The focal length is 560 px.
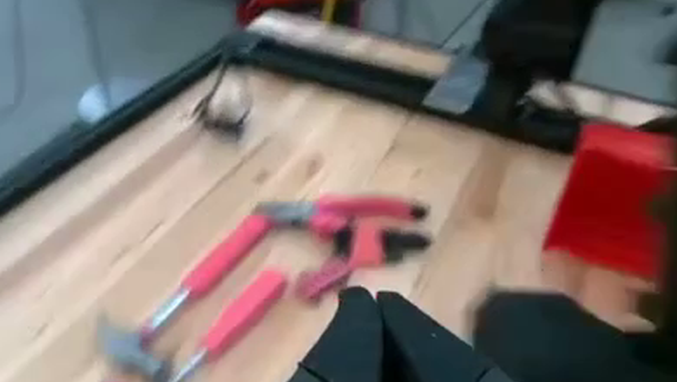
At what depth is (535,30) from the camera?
57.0cm

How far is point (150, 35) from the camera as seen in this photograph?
2699 millimetres

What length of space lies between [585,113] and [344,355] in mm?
693

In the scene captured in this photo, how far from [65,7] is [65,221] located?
9.266ft

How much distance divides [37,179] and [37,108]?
184.3 centimetres

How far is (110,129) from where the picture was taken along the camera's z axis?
1.992 ft

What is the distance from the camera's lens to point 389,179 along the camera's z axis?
23.10 inches

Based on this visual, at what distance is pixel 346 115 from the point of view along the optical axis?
0.68 m

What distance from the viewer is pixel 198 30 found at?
277.4 cm

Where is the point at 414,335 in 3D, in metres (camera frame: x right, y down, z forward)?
(0.011, 0.022, 0.085)

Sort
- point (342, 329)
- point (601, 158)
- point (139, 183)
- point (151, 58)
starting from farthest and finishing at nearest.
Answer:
point (151, 58), point (139, 183), point (601, 158), point (342, 329)

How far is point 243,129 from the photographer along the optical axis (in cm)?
64.2

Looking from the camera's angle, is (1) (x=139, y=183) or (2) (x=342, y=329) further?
(1) (x=139, y=183)

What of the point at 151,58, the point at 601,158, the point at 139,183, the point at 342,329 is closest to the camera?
the point at 342,329

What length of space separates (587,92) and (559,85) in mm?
79

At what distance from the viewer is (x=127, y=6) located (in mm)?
2969

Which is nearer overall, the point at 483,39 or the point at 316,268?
the point at 316,268

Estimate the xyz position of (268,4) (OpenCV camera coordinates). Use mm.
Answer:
(-280, -733, 2261)

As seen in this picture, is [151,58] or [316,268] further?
[151,58]

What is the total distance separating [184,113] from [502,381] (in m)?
0.64

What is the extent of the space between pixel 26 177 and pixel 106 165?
0.252 ft

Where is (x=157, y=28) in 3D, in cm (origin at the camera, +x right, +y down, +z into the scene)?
(-88.5, -78.6, 275.9)

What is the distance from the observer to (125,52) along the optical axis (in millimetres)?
2534
